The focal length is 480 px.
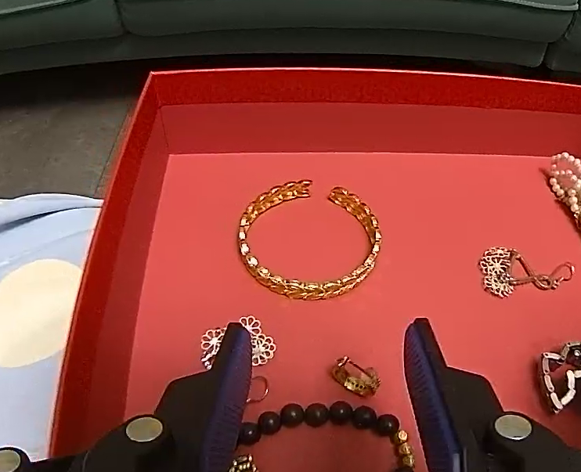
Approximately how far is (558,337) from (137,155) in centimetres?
18.3

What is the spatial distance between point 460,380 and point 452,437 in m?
0.016

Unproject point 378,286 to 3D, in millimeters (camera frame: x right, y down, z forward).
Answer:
(35, 20, 189)

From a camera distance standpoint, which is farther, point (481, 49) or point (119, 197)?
point (481, 49)

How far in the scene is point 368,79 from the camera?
0.664 feet

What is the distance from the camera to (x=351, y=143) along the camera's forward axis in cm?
22.9

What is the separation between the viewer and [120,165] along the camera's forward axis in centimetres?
16.4

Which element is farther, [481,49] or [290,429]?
[481,49]

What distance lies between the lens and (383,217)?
0.688 ft

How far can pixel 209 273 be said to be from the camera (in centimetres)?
19.1

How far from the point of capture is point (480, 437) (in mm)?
77

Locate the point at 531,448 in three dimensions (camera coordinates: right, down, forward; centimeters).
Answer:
(3.9, 3.6, 6.9)

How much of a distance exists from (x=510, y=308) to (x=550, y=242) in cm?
4.5

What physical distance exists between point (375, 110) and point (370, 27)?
47.8 centimetres

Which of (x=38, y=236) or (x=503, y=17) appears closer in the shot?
(x=38, y=236)

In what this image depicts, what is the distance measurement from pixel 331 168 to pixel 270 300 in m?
0.076

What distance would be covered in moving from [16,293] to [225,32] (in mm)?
569

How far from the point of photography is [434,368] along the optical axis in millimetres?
96

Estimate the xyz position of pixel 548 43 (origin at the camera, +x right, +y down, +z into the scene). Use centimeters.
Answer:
(42.7, -32.2, 68.3)

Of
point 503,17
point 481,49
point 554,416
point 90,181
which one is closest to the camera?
point 554,416

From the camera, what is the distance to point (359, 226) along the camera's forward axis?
0.677 ft

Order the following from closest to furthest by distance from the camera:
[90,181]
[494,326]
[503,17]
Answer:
1. [494,326]
2. [503,17]
3. [90,181]

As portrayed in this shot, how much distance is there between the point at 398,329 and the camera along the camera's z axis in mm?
177
